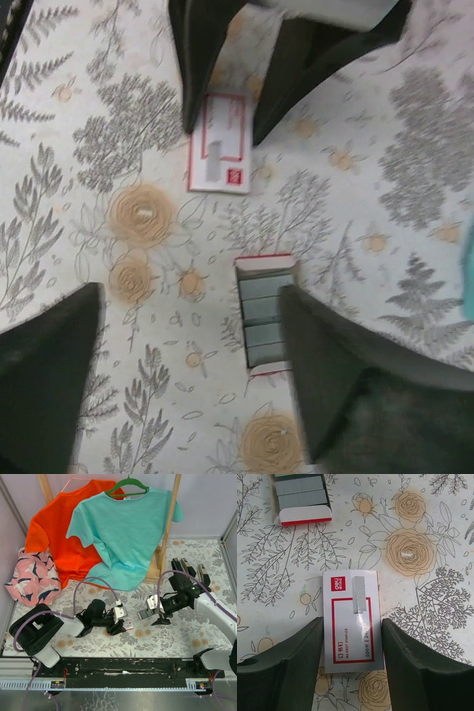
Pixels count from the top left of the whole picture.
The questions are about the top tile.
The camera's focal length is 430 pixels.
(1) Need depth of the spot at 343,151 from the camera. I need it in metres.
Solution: 0.31 m
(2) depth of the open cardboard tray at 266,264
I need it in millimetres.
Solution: 273 mm
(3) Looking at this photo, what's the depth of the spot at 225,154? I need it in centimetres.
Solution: 27 cm
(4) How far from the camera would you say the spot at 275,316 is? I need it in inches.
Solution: 11 in
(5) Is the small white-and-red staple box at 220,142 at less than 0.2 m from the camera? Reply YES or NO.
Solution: NO
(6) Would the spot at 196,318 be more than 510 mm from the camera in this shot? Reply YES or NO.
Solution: NO
